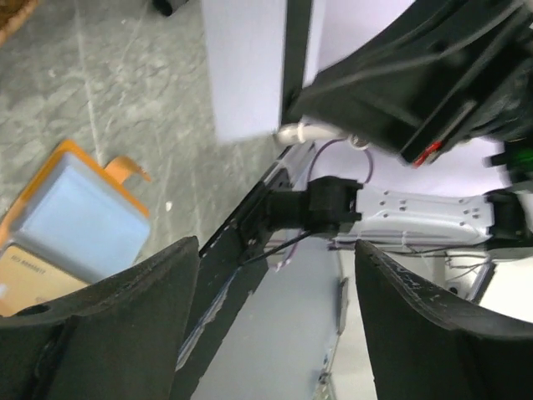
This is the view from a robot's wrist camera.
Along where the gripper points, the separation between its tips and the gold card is 2.8 cm.
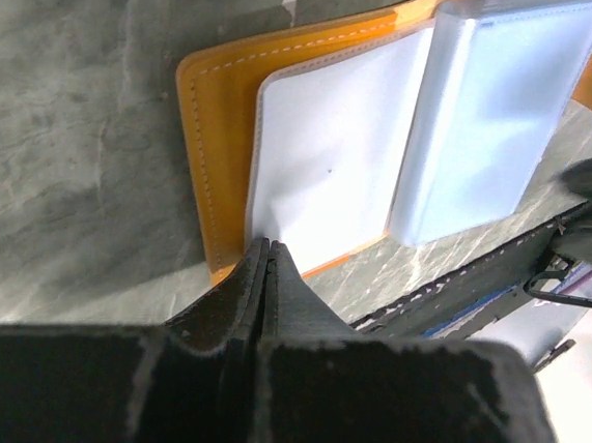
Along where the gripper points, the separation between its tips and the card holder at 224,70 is 0.9 cm.
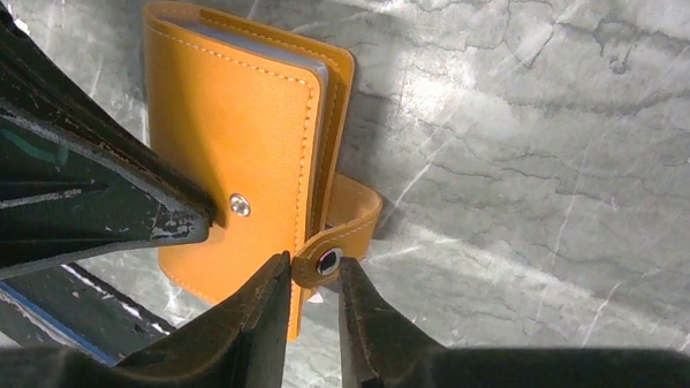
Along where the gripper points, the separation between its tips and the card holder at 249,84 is 3.3 cm.
